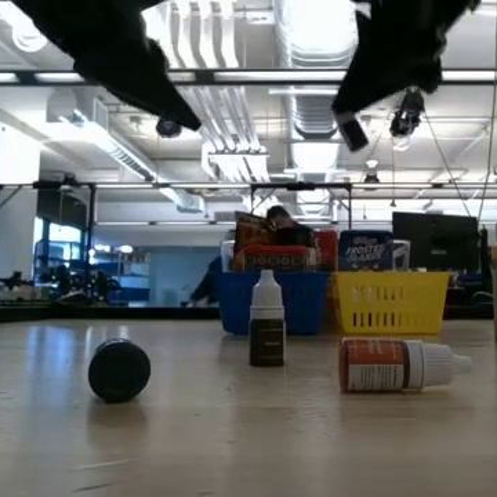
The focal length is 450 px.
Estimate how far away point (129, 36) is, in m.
0.321
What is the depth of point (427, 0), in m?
0.305
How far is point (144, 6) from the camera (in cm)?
38.1
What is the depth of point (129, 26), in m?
0.316
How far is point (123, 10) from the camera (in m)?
0.305
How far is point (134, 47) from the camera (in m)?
0.327
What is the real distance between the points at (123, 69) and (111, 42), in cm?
2.0
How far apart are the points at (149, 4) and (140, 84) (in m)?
0.101
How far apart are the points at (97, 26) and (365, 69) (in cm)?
20.3
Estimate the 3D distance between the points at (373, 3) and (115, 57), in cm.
23.3
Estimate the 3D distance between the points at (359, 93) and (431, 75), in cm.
9.3
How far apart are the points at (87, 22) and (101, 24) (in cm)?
0.9
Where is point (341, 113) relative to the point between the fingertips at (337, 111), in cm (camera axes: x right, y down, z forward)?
0.4, 0.1, 0.4
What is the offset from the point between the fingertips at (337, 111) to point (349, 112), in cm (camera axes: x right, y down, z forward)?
1.1, 0.1, 0.1
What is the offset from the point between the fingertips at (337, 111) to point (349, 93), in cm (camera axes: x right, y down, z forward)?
0.9, -1.0, -1.8
